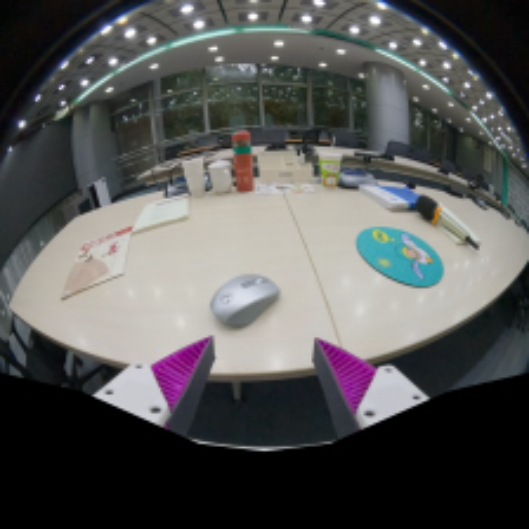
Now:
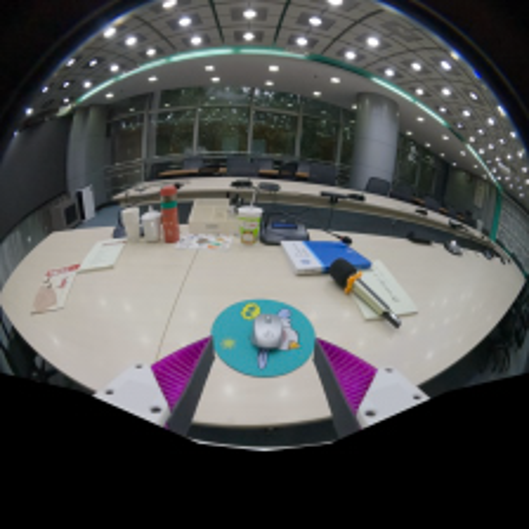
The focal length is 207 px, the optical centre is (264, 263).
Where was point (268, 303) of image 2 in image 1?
[388, 230]
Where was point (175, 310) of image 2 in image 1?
[307, 242]
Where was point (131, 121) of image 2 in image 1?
[133, 113]
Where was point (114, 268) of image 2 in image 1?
[188, 218]
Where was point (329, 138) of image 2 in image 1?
[336, 107]
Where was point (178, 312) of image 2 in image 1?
[311, 243]
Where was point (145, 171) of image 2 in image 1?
[158, 155]
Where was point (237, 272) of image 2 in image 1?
[340, 208]
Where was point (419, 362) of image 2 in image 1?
[496, 276]
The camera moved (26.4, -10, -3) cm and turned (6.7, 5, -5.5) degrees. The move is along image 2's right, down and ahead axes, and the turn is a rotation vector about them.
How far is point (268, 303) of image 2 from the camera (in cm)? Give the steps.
Match in image 1: (388, 230)
Lens distortion: too large to triangulate
Depth by eye ≈ 50.6 cm
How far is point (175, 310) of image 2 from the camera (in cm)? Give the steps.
Match in image 1: (307, 242)
Lens distortion: too large to triangulate
Depth by eye ≈ 45.5 cm
